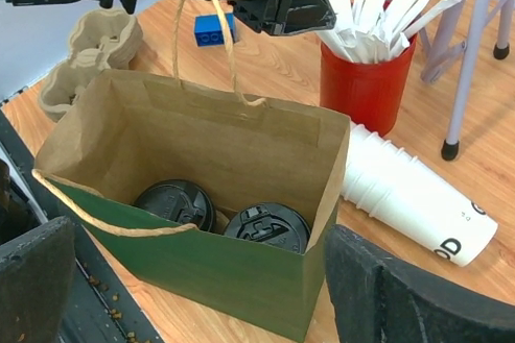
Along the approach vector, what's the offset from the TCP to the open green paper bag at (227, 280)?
3.8 in

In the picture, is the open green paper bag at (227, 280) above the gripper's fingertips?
no

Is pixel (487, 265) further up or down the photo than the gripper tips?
down

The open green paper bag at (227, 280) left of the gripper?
no

